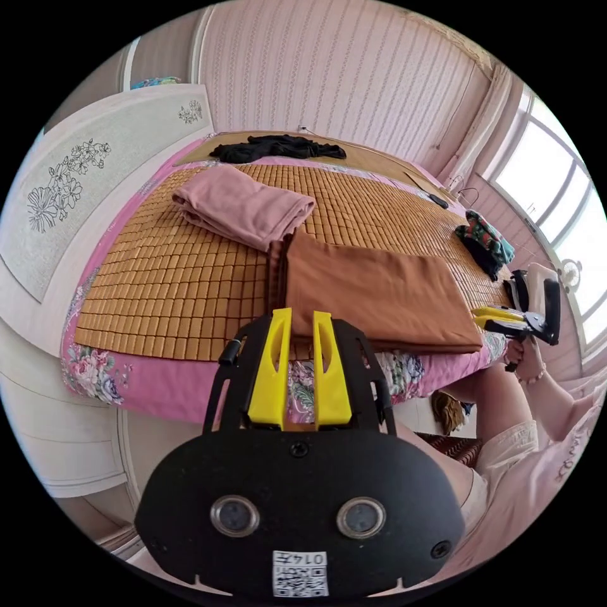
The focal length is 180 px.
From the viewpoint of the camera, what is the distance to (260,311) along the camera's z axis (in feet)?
1.08

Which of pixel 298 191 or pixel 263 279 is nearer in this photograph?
pixel 263 279

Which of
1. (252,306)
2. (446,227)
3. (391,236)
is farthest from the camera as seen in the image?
(446,227)

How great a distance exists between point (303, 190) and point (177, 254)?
481 millimetres

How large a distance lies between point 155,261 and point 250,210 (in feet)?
0.91

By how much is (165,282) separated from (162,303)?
0.05 m

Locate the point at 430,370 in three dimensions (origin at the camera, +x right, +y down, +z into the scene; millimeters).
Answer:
(284, 141, 336)

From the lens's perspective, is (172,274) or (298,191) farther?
(298,191)

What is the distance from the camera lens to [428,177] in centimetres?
123.2

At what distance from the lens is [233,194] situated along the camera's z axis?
16.08 inches

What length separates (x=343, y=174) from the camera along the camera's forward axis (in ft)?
2.41

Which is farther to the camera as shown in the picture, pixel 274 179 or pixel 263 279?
pixel 274 179

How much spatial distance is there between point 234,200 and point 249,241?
0.15 m

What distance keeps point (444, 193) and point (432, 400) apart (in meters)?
1.64

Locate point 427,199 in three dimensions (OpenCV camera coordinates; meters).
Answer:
(0.768, -0.700, 0.848)

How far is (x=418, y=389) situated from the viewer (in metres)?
0.33

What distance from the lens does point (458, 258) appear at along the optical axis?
0.58 m

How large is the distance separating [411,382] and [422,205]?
958 mm

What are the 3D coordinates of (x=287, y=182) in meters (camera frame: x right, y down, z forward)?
(-0.076, -0.501, 0.596)

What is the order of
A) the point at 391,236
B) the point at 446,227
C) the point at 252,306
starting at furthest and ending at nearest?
the point at 446,227, the point at 391,236, the point at 252,306

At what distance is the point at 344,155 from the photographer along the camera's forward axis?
90.7 cm

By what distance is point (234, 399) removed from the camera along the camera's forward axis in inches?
2.55

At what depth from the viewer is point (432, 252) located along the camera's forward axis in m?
0.56
